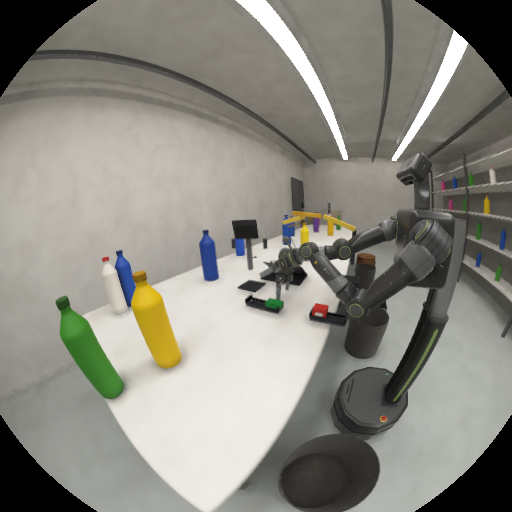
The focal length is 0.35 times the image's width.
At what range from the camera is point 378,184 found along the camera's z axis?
201.61 inches

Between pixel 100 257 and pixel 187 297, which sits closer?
pixel 187 297

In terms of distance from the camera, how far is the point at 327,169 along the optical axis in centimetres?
598.9

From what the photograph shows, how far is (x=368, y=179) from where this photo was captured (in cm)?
527.4

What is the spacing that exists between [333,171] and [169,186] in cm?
599.8

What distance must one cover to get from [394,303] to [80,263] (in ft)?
13.03

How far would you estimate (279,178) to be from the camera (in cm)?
483.4

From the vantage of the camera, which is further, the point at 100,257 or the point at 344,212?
the point at 344,212

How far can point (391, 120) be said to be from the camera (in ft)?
7.11

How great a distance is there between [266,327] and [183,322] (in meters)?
0.39

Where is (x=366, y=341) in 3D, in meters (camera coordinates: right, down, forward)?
(0.959, 0.742, 1.249)

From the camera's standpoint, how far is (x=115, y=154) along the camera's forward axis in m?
1.38

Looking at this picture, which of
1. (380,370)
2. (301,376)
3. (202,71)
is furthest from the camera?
(202,71)

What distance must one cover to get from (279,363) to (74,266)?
204.0 cm

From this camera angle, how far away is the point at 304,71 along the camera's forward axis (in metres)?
1.29

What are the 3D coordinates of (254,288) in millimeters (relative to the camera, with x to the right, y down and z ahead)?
(-9, 194, 1069)

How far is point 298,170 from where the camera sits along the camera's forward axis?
242.15 inches

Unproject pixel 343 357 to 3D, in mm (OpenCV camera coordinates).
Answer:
(825, 957, 1386)

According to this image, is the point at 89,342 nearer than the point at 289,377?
Yes

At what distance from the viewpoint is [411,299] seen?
2.04m

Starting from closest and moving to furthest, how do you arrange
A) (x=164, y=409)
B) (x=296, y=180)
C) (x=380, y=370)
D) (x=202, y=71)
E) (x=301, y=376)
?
(x=164, y=409) < (x=301, y=376) < (x=380, y=370) < (x=202, y=71) < (x=296, y=180)

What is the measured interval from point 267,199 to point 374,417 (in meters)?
4.45

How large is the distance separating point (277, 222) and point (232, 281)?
3926mm
